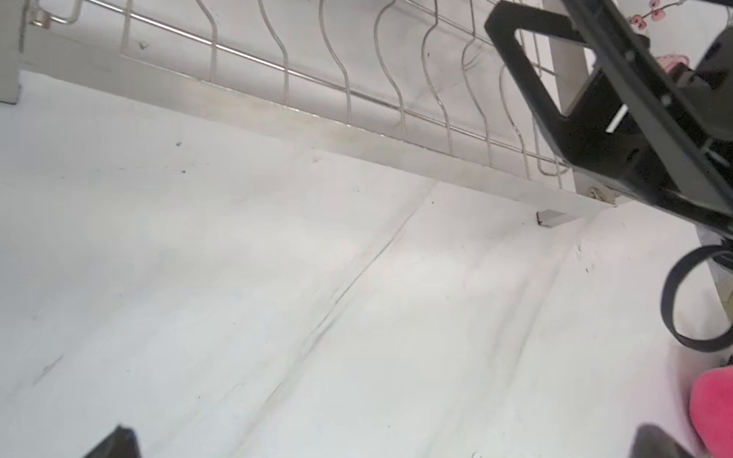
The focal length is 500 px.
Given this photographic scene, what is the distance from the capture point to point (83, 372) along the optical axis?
0.708 feet

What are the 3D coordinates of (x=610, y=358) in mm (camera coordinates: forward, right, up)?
(431, 211, -102)

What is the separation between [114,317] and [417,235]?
184 mm

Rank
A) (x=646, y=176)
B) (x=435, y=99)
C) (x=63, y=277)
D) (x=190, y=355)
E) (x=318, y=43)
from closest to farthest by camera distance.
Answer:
(x=646, y=176) < (x=63, y=277) < (x=190, y=355) < (x=318, y=43) < (x=435, y=99)

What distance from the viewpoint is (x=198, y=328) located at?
0.245 meters

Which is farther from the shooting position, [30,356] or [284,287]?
[284,287]

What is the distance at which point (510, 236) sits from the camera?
1.290 feet

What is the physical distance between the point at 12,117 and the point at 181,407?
5.45 inches

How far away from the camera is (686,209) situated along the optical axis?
18.2cm

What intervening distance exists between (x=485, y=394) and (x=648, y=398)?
0.208 m

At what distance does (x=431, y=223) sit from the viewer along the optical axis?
34.5 cm

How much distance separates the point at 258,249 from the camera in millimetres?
269

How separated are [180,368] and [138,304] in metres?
0.033

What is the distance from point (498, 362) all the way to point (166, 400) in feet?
0.713

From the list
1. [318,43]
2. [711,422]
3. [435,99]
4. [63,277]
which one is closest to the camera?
[63,277]

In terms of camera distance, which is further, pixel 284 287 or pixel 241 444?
pixel 284 287

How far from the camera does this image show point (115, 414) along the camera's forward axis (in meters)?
0.219

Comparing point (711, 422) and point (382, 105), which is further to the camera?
point (711, 422)

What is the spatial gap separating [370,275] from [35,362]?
6.58 inches

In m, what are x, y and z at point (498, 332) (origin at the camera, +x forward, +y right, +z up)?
(0.359, 0.094, -0.067)

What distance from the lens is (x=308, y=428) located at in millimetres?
265

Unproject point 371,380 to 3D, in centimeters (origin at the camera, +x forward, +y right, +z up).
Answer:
(29.2, 0.3, -7.8)

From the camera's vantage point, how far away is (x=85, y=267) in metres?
0.223
